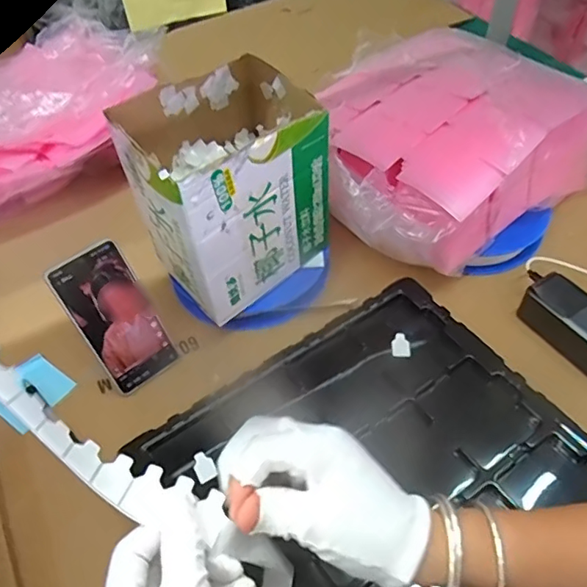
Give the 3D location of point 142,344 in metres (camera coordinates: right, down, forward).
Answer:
(-0.167, 0.057, 0.595)

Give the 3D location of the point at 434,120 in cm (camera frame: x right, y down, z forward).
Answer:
(16.6, -20.4, 63.4)

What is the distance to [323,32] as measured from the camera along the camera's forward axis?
1146 millimetres

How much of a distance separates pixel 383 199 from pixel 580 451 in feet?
1.006

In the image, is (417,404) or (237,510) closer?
(237,510)

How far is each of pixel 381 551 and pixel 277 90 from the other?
0.470 metres

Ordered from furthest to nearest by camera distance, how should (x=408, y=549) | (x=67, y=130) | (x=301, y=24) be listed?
(x=301, y=24) > (x=67, y=130) > (x=408, y=549)

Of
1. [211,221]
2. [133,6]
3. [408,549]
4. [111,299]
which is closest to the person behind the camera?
[408,549]

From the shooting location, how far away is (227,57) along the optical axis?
118.1 cm

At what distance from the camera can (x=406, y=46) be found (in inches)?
29.42

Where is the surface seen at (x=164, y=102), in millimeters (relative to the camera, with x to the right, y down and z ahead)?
(-134, -197, 555)

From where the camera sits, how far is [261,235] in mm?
571

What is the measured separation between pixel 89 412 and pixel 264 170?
0.314 m

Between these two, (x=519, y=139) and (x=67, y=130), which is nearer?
(x=519, y=139)

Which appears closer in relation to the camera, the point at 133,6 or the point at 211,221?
the point at 133,6

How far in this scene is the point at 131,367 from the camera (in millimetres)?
593

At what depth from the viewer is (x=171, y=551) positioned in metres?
0.283

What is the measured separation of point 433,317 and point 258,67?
0.335 meters

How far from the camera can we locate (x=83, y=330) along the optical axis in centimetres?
55.8

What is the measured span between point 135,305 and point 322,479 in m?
0.356

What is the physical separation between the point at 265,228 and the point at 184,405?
0.705ft

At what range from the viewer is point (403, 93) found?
678mm

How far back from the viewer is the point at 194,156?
60.5 cm
